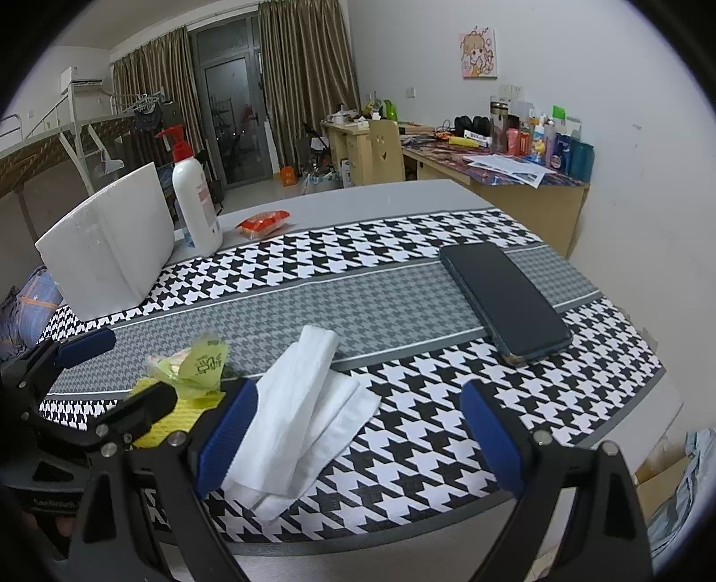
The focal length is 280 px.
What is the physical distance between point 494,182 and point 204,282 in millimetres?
633

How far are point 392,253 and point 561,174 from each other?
2.704 feet

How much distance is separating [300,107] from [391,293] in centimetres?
369.8

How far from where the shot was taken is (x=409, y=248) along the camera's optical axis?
12.58 inches

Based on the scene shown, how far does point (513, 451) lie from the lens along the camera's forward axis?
65mm

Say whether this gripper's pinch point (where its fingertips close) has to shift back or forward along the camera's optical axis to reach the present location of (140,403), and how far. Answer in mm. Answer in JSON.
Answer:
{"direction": "back", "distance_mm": 38}

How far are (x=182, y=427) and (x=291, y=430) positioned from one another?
3.19 inches

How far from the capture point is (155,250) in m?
0.327

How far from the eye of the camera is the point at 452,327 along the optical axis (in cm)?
22.1

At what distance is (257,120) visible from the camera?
2919mm

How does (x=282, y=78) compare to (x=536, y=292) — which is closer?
(x=536, y=292)

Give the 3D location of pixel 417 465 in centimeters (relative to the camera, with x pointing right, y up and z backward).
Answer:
(3.5, -9.5, -14.0)

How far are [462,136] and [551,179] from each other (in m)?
0.582

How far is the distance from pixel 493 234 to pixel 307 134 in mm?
3198

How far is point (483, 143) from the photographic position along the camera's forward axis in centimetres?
90.8

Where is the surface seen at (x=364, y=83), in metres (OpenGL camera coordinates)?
(0.078, 2.655, -2.509)

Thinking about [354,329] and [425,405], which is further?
[354,329]

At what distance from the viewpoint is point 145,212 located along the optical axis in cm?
29.5

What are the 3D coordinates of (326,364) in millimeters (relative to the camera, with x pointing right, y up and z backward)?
(-21, -39, -177)

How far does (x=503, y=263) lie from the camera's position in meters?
0.261

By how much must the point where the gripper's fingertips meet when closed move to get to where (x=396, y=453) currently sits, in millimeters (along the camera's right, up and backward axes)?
(22, -54, -19)

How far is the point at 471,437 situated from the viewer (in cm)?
14.9

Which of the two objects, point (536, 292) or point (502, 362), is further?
point (536, 292)

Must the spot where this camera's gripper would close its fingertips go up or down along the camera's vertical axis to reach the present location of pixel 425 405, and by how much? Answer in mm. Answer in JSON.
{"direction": "down", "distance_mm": 31}

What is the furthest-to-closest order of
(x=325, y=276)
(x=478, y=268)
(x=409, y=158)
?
(x=409, y=158) > (x=325, y=276) > (x=478, y=268)

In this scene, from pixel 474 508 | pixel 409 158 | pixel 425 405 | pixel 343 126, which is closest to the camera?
pixel 474 508

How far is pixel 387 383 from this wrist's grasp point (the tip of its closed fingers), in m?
0.064
